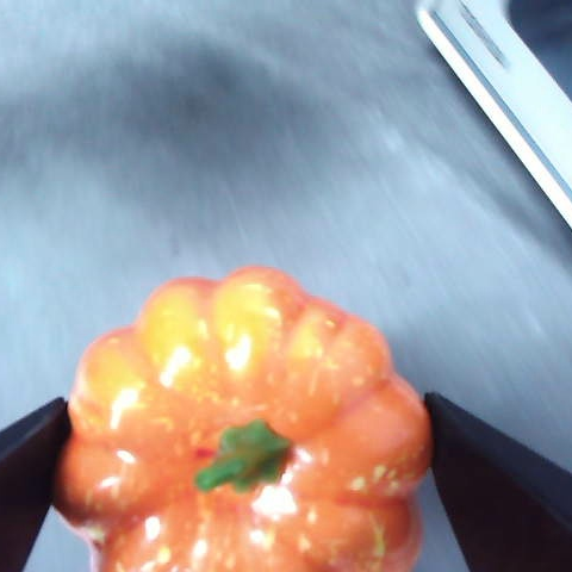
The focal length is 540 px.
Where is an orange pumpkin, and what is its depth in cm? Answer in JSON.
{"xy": [250, 434], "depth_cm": 9.7}
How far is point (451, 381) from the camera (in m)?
0.262
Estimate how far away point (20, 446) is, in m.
0.099
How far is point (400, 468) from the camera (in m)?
0.098
